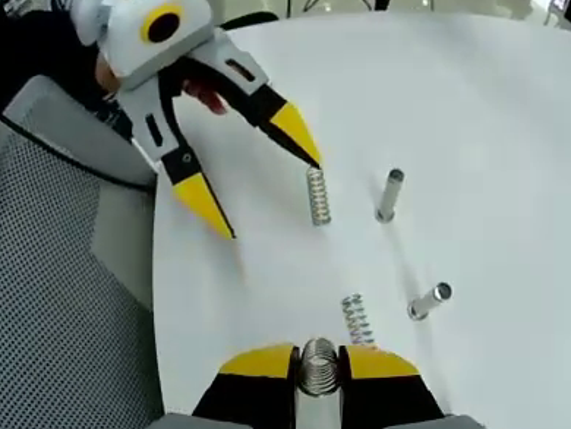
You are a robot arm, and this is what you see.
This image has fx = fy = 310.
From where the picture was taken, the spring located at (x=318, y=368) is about 0.11 meters away.
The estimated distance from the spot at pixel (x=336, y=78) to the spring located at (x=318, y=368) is 0.35 meters.
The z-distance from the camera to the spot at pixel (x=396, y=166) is 0.29 meters.
